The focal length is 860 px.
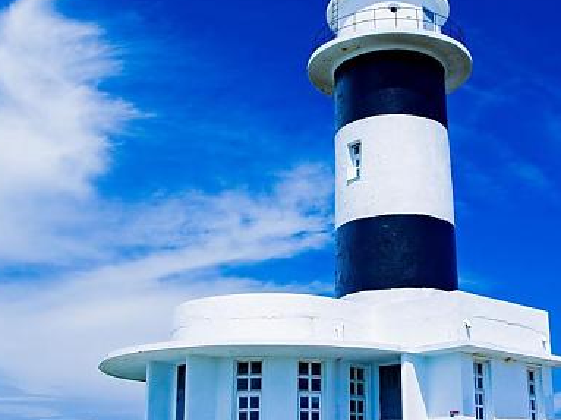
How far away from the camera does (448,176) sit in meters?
16.7

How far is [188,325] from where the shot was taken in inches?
553

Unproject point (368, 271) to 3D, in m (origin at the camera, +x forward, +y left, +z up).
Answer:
(15.75, -1.62, -1.13)

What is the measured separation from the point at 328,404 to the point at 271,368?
119 centimetres

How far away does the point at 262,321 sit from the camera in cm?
1361

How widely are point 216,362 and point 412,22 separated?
8.02m

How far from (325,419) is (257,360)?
1478 mm

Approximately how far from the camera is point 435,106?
17.0 metres

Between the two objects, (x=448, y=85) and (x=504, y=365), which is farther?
(x=448, y=85)

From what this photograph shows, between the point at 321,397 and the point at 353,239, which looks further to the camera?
the point at 353,239

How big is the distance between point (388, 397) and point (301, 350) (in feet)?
7.21

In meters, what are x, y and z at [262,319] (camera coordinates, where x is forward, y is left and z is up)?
(13.61, 0.28, -1.74)

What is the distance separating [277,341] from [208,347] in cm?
104

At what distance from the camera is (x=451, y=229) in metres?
16.5

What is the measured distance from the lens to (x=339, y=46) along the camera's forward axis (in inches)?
668

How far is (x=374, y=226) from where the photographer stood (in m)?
16.0

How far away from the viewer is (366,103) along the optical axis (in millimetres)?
16720

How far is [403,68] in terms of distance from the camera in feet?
54.8

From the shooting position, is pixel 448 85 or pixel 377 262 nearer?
pixel 377 262

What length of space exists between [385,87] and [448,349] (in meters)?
5.66

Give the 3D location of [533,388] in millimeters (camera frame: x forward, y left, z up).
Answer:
(15678, -4672, -3293)
